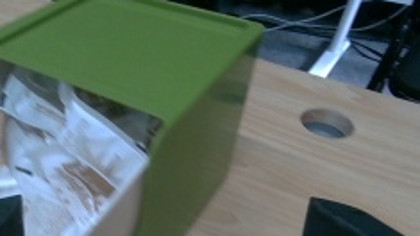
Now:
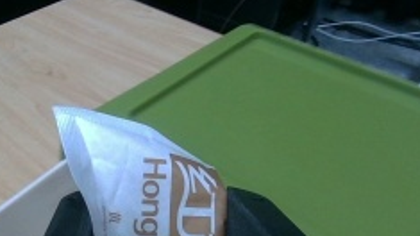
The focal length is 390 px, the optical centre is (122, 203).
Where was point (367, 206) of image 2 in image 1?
[152, 77]
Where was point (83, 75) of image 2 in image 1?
out of view
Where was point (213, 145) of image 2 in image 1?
[55, 56]
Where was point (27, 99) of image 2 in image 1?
out of view
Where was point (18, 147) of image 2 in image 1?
out of view
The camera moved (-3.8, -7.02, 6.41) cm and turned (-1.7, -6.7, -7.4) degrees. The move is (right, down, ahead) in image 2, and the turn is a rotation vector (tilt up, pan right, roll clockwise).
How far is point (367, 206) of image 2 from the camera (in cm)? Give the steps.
In image 1: (152, 77)
Lens distortion: small
Corrected for the turn = (152, 77) rotated by (1.7, 6.7, 7.4) degrees = (216, 70)
Parallax in x = 216 - 367 = -151 px
Pixels from centre = 216 - 122 = 94 px
Depth = (focal length × move right - pixels from centre × move ahead) / parallax = (390 × (-3.8) - 94 × 6.41) / (-151) = (-1482 - 602.54) / (-151) = -2084.54 / (-151) = 13.8 cm
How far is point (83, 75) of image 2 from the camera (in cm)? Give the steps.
In image 1: out of view, so can't triangulate
Estimated depth ≈ 42.5 cm
